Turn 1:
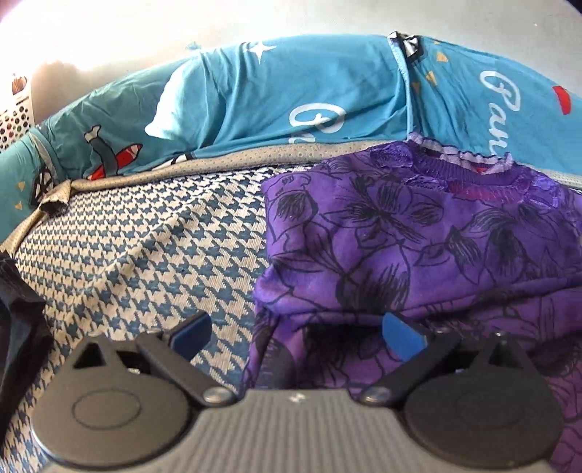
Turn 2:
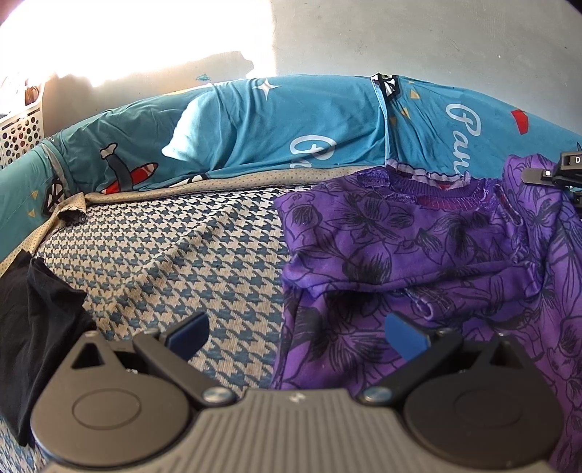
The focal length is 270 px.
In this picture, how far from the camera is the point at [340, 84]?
It's 15.5 in away.
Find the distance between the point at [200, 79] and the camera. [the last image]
That's 17.4 in.
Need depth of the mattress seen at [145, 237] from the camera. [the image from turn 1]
Depth: 9.9 in.
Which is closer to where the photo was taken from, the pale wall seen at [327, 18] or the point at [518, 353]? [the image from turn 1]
The point at [518, 353] is closest.
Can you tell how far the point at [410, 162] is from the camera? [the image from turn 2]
17.0 in, roughly.
